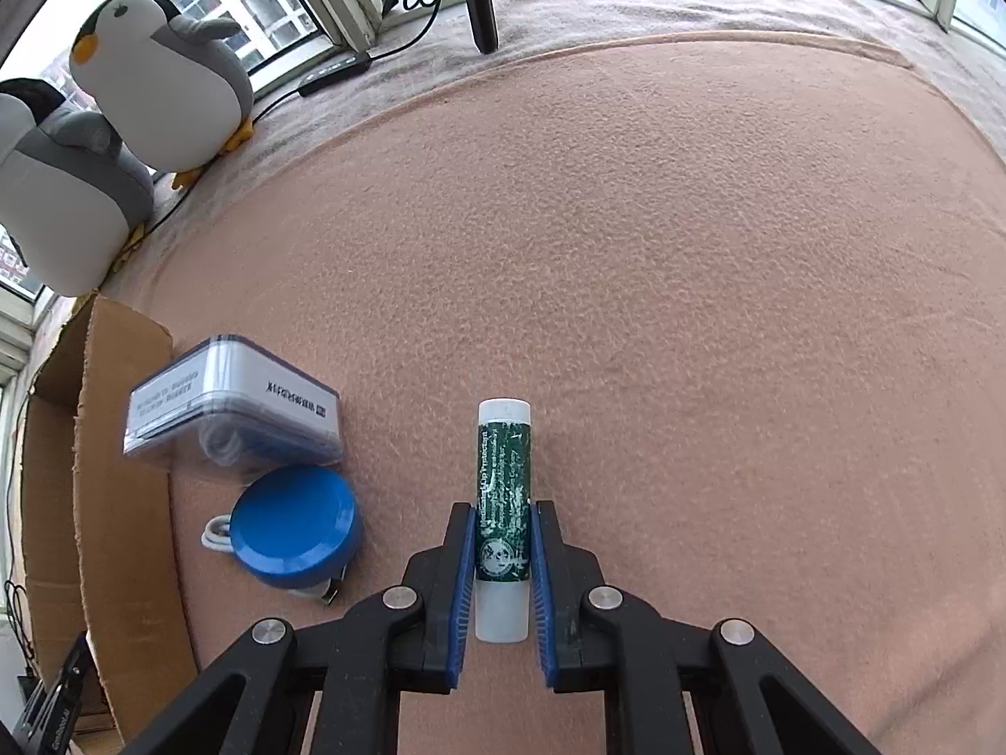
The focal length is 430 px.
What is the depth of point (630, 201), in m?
0.16
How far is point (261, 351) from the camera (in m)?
0.12
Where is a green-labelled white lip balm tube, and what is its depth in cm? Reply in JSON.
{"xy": [501, 601], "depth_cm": 11.0}
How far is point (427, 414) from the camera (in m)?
0.16
